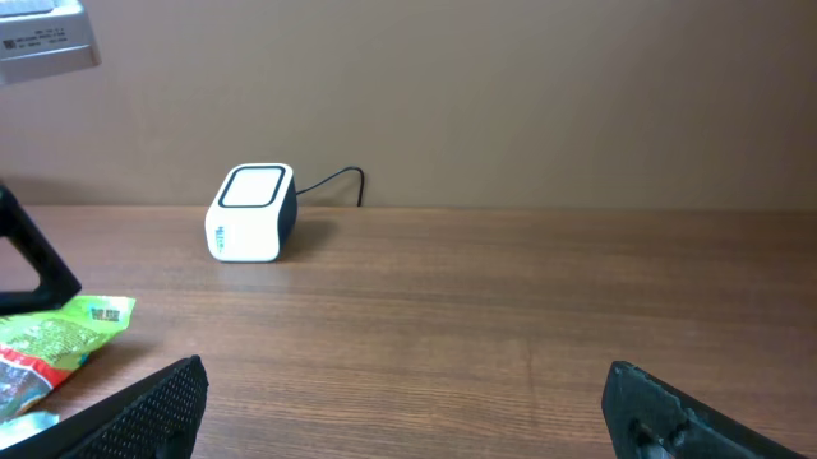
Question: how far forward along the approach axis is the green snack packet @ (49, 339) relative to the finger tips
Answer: 19.1cm

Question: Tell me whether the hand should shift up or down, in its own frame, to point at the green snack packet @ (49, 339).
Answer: Down

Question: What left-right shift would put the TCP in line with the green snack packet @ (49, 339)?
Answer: Left 28.9cm

